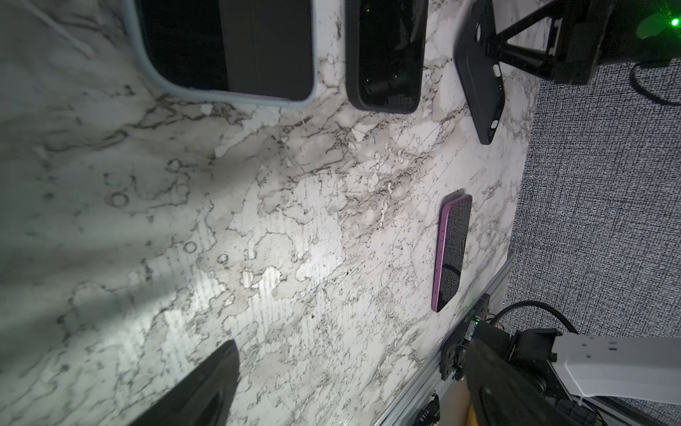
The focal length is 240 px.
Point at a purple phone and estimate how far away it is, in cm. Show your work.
Position in the image: (455, 216)
Opposite edges: (440, 310), (458, 197)
Size in pixels = √((458 - 440)² + (310 - 197)²) = 114 px
Physical size ≈ 14.8 cm
Distance from the camera = focal length · physical size / size in pixels = 240 · 14.8 / 114 = 31.2 cm
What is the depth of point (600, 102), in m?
0.477
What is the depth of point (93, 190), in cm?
8.6
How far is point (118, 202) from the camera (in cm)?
9.1
